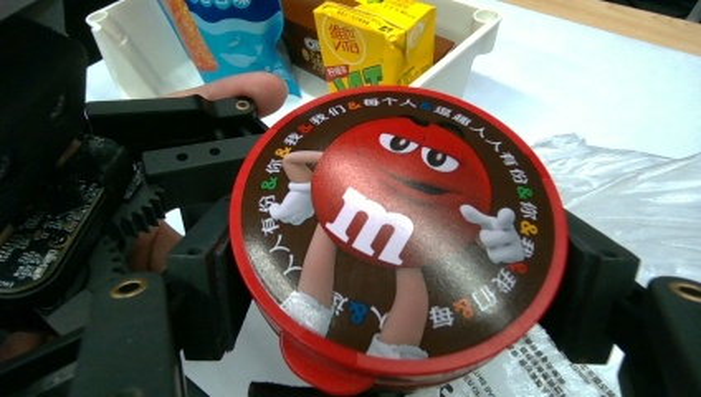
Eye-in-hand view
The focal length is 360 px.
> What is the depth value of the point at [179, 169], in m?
The point at [179, 169] sits 0.109 meters from the camera.
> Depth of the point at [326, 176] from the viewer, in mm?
The distance from the camera to the point at [326, 176] is 77 millimeters.
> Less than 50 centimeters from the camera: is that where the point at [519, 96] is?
Yes.
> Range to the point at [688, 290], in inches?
The point at [688, 290] has a depth from the camera of 2.5 inches.
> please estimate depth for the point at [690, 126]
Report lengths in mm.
The estimated depth of the point at [690, 126] from the camera is 272 millimeters.
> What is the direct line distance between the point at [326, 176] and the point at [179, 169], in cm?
The estimated distance from the point at [179, 169] to the point at [326, 176] is 5.7 centimeters.
